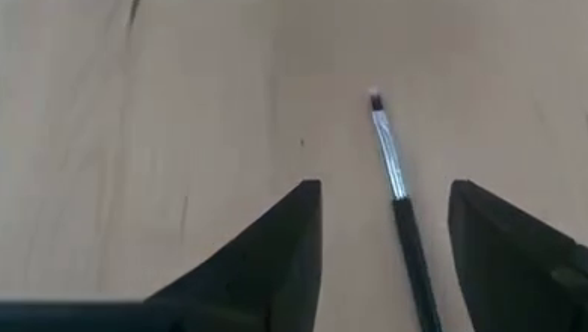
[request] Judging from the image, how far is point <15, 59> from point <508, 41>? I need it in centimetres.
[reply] 17.6
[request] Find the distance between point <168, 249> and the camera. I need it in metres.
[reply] 0.160
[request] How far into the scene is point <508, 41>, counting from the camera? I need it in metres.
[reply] 0.173
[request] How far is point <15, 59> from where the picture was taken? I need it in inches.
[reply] 6.9
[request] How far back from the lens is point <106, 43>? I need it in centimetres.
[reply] 17.5
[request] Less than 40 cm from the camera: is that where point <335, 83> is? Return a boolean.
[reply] True
